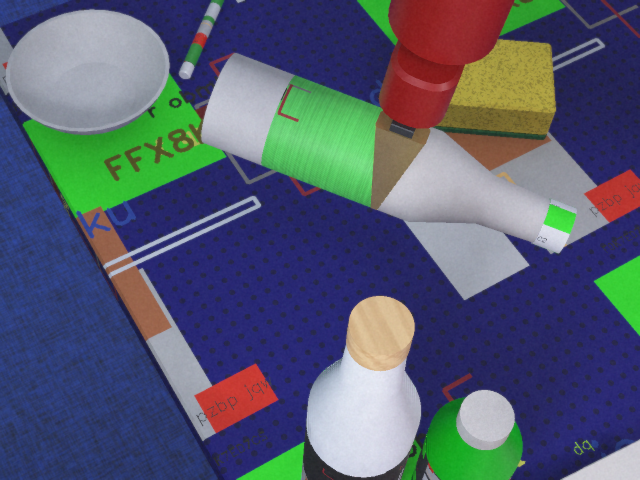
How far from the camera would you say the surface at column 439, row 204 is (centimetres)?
61.8 cm
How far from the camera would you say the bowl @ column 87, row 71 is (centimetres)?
83.3 cm
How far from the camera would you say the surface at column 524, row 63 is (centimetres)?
81.6 cm
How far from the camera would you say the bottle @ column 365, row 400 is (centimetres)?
49.8 cm
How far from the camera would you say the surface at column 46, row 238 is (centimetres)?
167.8 cm
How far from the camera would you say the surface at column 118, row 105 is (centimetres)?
81.6 cm
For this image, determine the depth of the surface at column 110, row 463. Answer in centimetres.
147.9 cm
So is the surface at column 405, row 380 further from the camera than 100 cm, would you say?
No
